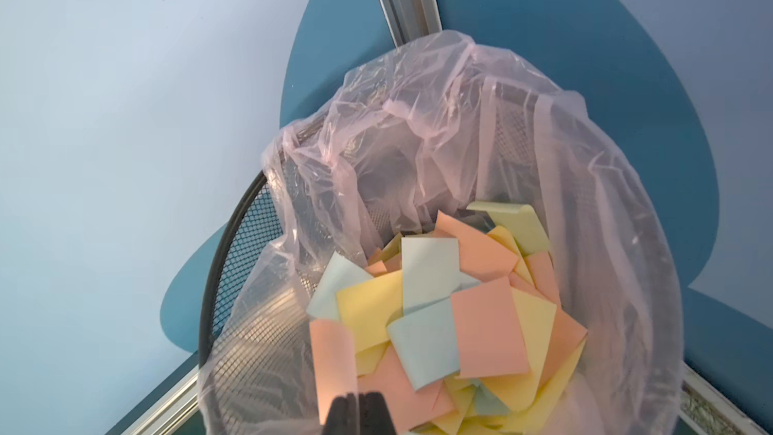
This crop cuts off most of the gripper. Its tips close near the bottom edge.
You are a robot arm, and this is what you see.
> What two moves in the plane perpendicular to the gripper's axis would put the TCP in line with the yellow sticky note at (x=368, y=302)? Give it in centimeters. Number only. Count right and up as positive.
[1.4, -9.6]
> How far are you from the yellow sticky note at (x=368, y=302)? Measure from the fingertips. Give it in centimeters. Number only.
19.9
